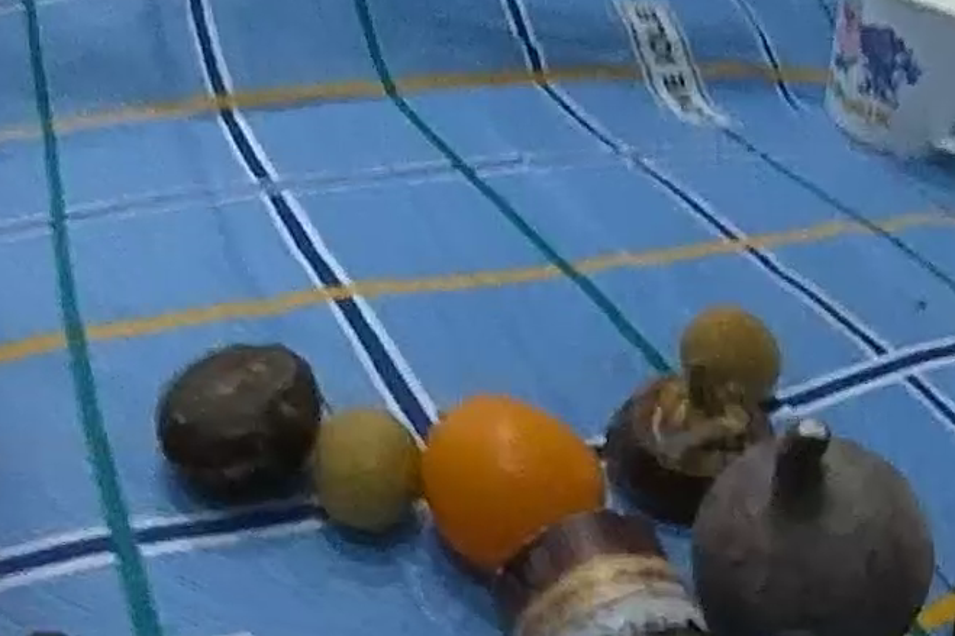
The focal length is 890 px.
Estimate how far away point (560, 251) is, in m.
0.295
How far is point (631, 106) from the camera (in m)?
0.410
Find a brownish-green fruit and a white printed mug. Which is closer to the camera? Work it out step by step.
Brownish-green fruit: at (365, 459), depth ≈ 18.4 cm
White printed mug: at (913, 54), depth ≈ 37.9 cm
Depths: 18.4 < 37.9
Closer: brownish-green fruit
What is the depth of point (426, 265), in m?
0.280
